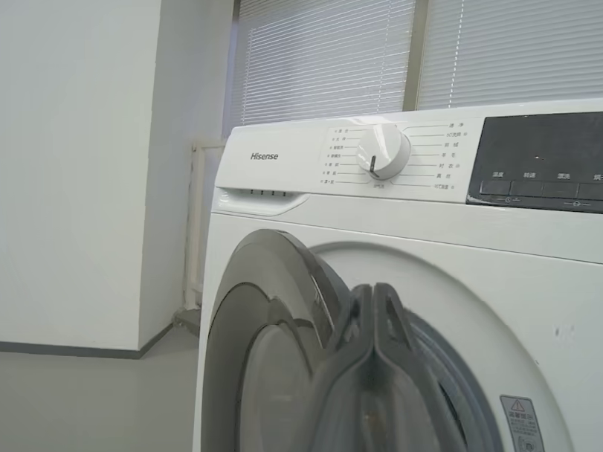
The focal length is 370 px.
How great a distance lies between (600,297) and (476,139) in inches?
6.19

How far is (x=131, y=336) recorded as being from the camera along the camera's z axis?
178.5 cm

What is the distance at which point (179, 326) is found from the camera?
74.82 inches

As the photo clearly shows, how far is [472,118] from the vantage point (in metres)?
0.306

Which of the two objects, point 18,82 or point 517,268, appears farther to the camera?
point 18,82

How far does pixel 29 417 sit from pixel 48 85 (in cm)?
107.1

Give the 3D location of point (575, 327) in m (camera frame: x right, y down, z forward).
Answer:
(0.192, 0.072, 0.228)

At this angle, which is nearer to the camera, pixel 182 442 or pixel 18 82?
pixel 182 442

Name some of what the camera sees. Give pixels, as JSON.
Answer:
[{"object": "door", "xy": [243, 354]}]

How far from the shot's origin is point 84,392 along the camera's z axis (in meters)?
1.375

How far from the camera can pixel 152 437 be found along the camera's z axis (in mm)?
1129

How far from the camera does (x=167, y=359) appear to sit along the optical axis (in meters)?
1.666

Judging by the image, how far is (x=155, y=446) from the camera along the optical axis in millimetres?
1086

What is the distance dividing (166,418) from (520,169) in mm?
1315

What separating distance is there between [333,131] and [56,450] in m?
1.190

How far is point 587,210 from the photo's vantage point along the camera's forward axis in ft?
0.754

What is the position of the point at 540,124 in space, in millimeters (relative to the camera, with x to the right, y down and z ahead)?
(187, -81, 264)

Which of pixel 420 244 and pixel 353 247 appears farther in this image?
pixel 353 247
